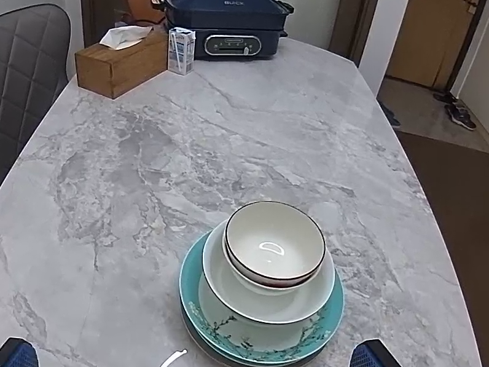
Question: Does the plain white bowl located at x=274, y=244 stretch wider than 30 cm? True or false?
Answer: False

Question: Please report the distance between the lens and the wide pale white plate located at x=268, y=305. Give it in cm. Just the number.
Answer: 40.2

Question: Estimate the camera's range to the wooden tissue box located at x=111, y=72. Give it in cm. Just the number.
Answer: 75.2

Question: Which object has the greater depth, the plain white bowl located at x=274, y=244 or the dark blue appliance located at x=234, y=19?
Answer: dark blue appliance

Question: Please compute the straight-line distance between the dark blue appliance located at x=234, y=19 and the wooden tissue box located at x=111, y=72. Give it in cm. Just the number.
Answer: 36.4

